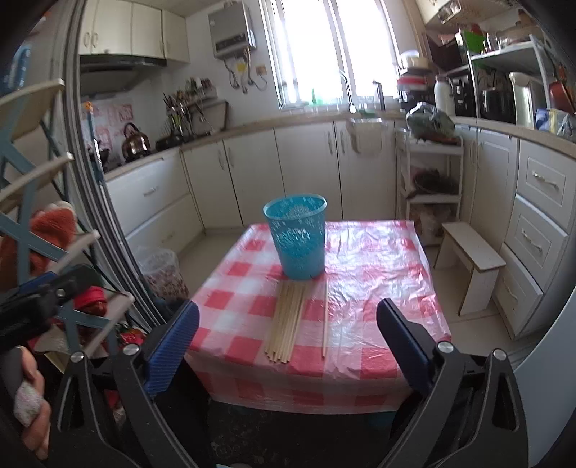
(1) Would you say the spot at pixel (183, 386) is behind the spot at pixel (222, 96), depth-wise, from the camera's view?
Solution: No.
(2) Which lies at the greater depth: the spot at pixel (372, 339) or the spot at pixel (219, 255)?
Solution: The spot at pixel (219, 255).
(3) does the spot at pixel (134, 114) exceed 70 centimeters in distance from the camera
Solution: Yes.
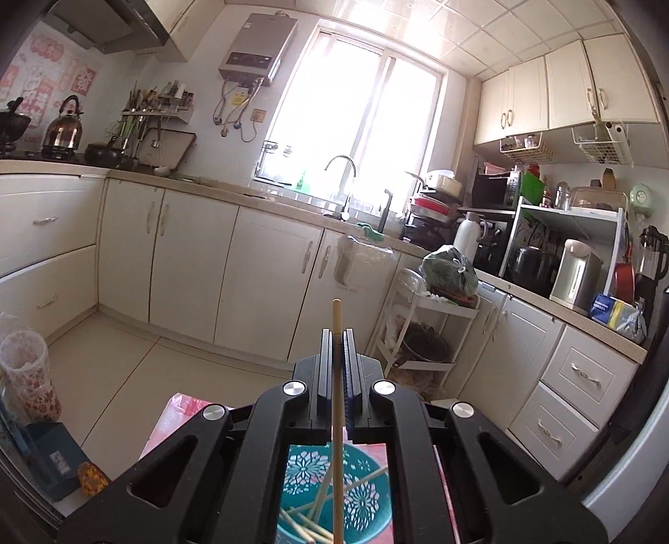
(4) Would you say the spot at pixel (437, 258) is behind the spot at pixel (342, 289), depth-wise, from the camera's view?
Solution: No.
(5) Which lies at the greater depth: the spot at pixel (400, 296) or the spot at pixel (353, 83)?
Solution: The spot at pixel (353, 83).
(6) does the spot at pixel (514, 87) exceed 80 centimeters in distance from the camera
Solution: Yes.
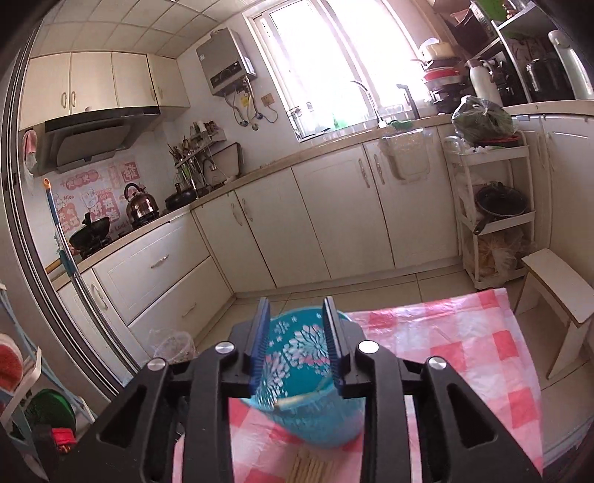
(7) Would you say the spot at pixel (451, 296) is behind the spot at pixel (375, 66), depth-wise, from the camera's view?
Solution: No.
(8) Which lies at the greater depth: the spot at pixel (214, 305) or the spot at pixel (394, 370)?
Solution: The spot at pixel (214, 305).
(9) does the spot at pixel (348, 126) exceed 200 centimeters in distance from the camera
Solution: No.
